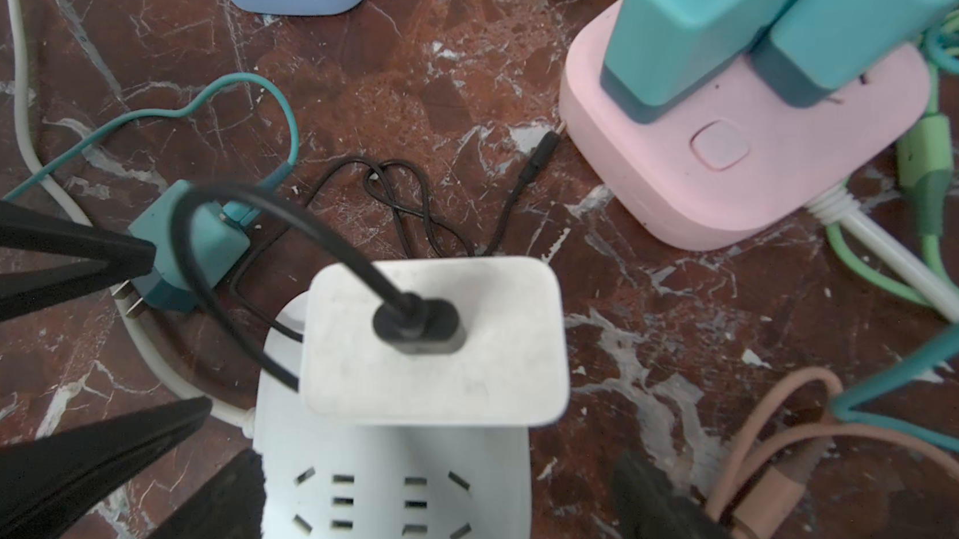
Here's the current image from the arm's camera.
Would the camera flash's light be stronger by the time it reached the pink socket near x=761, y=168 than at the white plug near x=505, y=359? No
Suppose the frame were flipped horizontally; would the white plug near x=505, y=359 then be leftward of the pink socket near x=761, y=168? No
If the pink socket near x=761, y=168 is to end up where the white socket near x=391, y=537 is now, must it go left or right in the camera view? Left
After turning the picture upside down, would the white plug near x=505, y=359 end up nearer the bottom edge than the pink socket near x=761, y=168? No
